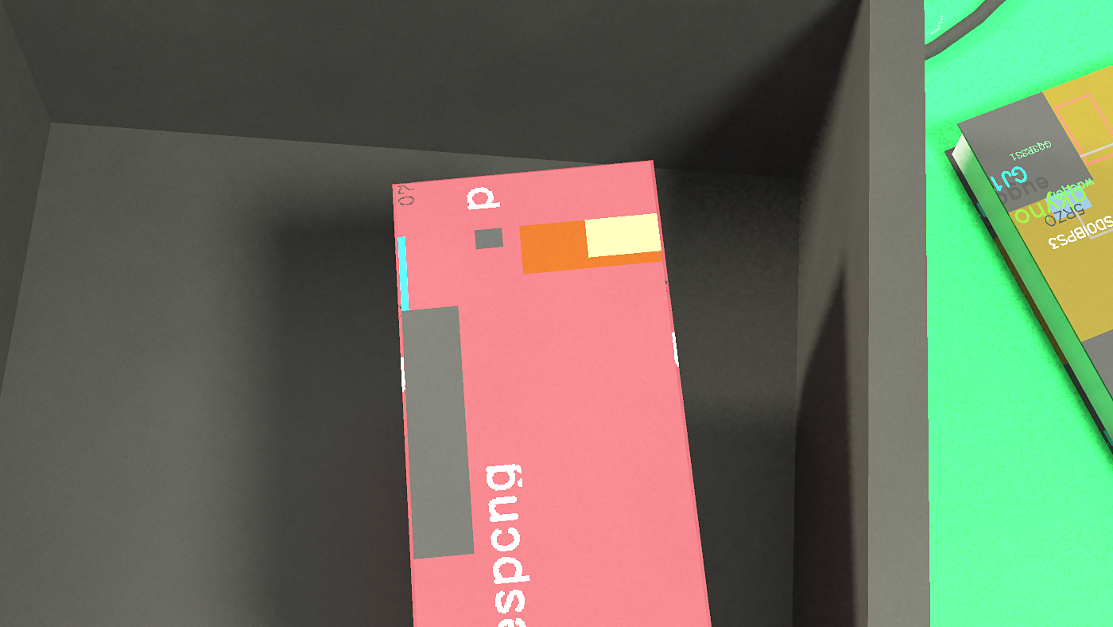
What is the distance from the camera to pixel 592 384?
462 millimetres

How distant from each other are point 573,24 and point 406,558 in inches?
6.19

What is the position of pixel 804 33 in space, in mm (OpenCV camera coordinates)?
(67, -76, 537)

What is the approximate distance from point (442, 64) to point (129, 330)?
122 mm

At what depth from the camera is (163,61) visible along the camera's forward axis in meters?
0.574

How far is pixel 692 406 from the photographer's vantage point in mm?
585

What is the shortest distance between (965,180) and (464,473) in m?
0.237

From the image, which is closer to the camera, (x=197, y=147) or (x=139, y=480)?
(x=139, y=480)

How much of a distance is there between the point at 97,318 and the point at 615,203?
184mm

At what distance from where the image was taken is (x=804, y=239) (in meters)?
0.596

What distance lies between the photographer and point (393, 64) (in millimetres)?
567

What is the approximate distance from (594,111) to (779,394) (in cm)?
10.0

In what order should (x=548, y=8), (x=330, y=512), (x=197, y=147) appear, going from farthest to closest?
1. (x=197, y=147)
2. (x=330, y=512)
3. (x=548, y=8)

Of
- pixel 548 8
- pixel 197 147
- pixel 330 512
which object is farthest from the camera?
pixel 197 147

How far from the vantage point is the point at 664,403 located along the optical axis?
1.505 feet

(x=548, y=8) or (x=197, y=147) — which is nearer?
(x=548, y=8)

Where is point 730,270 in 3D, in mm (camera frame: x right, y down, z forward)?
(53, -13, 603)

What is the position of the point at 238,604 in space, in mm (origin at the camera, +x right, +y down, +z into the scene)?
(-89, 81, 557)

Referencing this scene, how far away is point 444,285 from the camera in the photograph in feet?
1.564

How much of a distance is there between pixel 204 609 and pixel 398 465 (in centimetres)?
6.8

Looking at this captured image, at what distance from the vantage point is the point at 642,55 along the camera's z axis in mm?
553

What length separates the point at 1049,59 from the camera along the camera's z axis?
2.098ft
